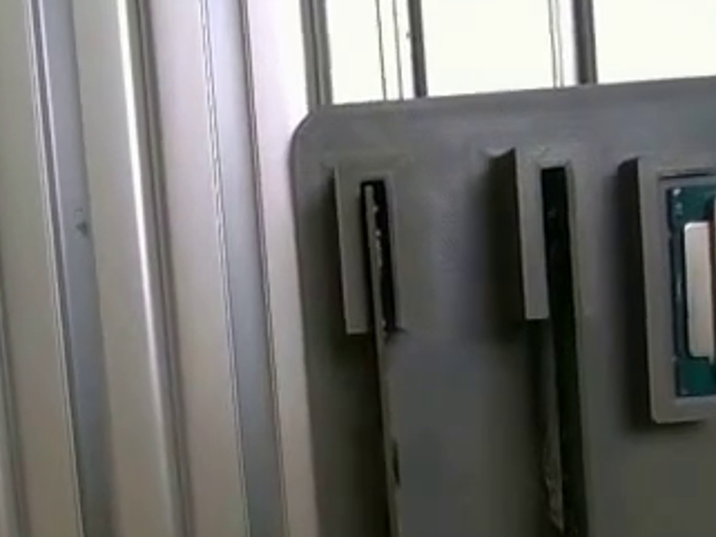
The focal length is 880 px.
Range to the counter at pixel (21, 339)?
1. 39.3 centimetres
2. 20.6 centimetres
2. 20.6 centimetres
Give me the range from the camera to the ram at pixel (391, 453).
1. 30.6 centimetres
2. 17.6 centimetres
2. 17.6 centimetres
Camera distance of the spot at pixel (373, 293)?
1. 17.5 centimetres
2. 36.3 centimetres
1. 17.5 centimetres
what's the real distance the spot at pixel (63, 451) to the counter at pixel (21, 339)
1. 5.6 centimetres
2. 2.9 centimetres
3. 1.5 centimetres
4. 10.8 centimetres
2. 2.9 centimetres
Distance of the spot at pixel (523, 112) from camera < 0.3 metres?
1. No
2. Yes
2. Yes
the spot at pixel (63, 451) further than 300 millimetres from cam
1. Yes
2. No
2. No
